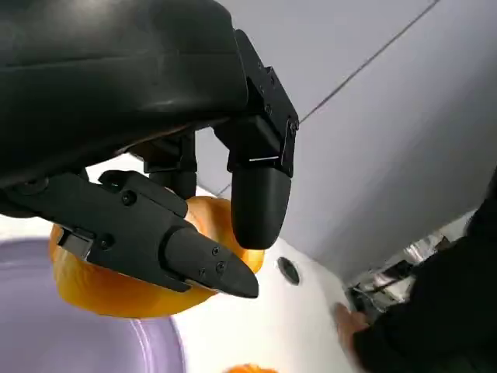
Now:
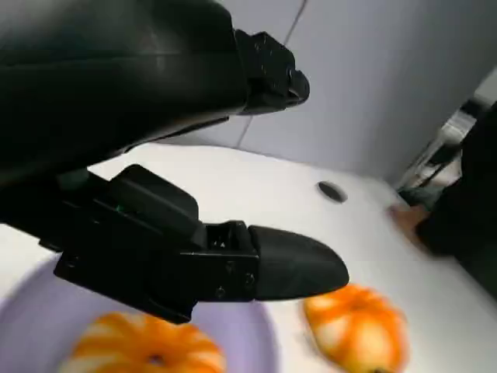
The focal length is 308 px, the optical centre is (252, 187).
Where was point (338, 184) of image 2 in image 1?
[298, 265]
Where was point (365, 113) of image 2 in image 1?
[343, 210]
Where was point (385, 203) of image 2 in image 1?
[334, 298]
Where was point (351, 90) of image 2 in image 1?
[338, 186]
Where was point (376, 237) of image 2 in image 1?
[316, 329]
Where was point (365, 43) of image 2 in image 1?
[363, 152]
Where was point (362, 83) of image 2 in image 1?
[349, 184]
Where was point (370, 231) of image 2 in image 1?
[313, 322]
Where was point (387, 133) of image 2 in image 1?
[356, 234]
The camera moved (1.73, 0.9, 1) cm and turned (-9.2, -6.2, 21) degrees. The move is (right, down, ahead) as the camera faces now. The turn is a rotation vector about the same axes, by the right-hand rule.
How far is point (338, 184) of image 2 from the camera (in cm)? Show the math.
Same point in image 1: (298, 265)
Lens distortion: small
With the camera's turn undone = (298, 265) rotated by (9.2, 6.2, -21) degrees = (347, 189)
Disparity in x = 347 - 338 = 9 px, too small to triangulate
Estimated depth ≈ 50.3 cm
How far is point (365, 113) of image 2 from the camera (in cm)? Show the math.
Same point in image 1: (343, 210)
Lens distortion: small
With the camera's turn undone = (343, 210) rotated by (9.2, 6.2, -21) degrees = (374, 119)
Disparity in x = 374 - 365 = 9 px, too small to triangulate
Estimated depth ≈ 46.1 cm
